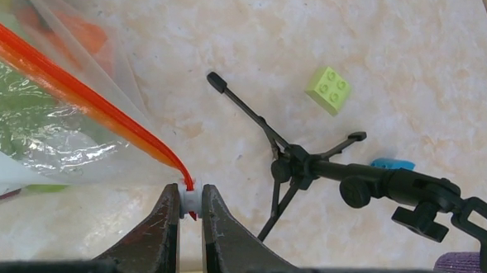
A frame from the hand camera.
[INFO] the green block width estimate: 0.044 metres
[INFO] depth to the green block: 0.375 metres
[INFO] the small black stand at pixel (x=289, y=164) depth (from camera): 0.327 metres
